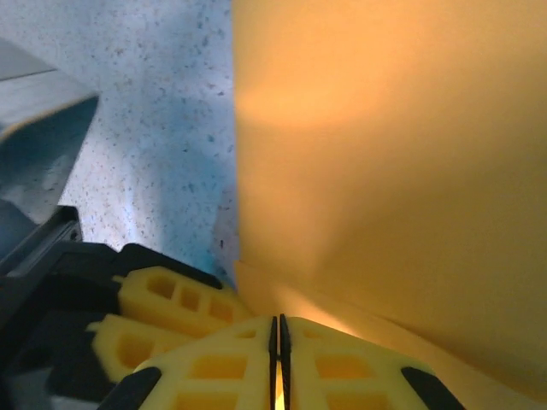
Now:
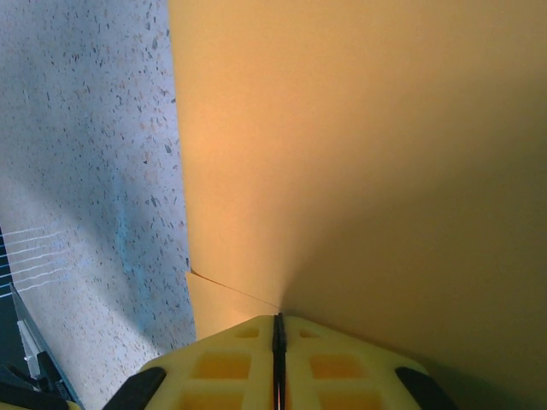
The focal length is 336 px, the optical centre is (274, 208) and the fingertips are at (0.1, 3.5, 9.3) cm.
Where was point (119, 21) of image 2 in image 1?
[169, 20]
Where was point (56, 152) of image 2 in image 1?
[88, 141]
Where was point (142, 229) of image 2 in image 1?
[176, 213]
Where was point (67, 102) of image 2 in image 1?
[104, 94]
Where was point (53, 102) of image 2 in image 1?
[89, 92]
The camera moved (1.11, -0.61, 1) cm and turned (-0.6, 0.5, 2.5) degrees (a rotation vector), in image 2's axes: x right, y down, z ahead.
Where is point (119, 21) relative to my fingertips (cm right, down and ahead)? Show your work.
Match in image 1: (169, 20)
Lens distortion: small
Corrected for the turn = (169, 20) rotated by (0.6, -0.5, -2.5) degrees = (157, 20)
Parallax in x = 157 - 119 = 38 px
Pixels from centre = 157 - 274 = -117 px
Depth = (focal length × move right - pixels from centre × move ahead) / parallax = (336 × 1.11 - (-117) × 1) / 38 = (372.96 - (-117)) / 38 = 489.96 / 38 = 12.9 cm
Right of the camera ≈ -6.1 cm
Down from the camera ≈ -7.3 cm
From the fingertips = (right, down, depth) - fingertips = (-6.1, -7.3, 12.9) - (0.1, 3.5, 9.3) = (-6.2, -10.8, 3.6) cm
Is that point where the fingertips would close? no
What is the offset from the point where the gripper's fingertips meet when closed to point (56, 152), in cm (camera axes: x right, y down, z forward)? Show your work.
Match in image 1: (88, 141)
Lens distortion: small
Corrected for the turn = (88, 141) rotated by (0.6, -0.5, -2.5) degrees = (81, 145)
Parallax in x = 81 - 56 = 25 px
Pixels from centre = 81 - 274 = -193 px
Depth = (focal length × move right - pixels from centre × move ahead) / parallax = (336 × 1.11 - (-193) × 1) / 25 = (372.96 - (-193)) / 25 = 565.96 / 25 = 22.6 cm
Right of the camera ≈ -14.9 cm
Down from the camera ≈ -3.8 cm
From the fingertips = (right, down, depth) - fingertips = (-14.9, -3.8, 22.6) - (0.1, 3.5, 9.3) = (-15.0, -7.3, 13.3) cm
Is that point where the fingertips would close? no
